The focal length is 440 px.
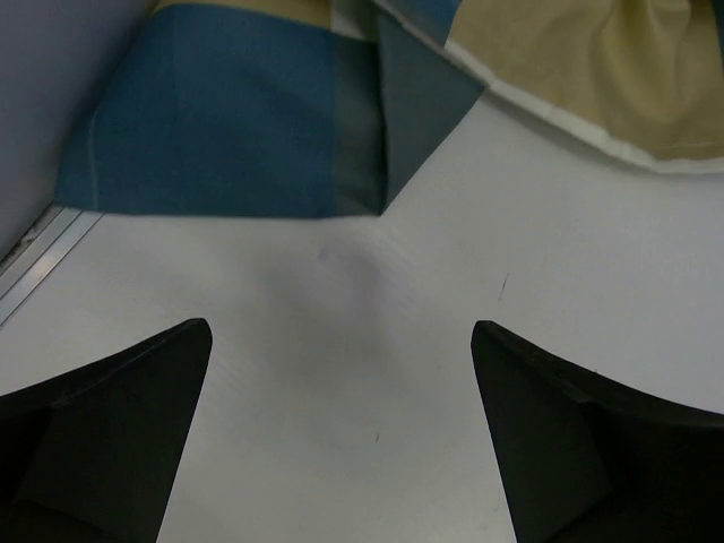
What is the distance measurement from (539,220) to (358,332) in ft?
0.426

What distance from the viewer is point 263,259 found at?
0.245 m

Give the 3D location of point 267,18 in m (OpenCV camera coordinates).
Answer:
(-0.043, -0.125, 0.211)

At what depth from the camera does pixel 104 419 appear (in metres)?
0.089

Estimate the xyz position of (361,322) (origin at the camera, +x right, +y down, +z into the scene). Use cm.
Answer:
(0.2, 2.6, 25.6)

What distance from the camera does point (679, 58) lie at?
0.844ft

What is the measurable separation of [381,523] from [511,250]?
18.2 cm

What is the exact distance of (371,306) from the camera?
256 millimetres

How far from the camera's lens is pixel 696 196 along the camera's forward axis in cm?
28.5

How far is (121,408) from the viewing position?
95 millimetres

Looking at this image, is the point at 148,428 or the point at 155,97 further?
the point at 155,97

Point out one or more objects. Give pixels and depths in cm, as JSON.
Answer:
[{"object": "cloth", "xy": [226, 113], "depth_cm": 21.6}, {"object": "metal strip", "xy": [34, 266], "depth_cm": 23.1}]

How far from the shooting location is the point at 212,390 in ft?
0.805

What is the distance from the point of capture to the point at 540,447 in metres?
0.095

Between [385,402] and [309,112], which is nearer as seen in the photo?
[309,112]

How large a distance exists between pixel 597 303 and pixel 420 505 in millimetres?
168

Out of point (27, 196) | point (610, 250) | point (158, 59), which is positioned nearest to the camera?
point (158, 59)

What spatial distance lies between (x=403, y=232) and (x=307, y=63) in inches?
4.03
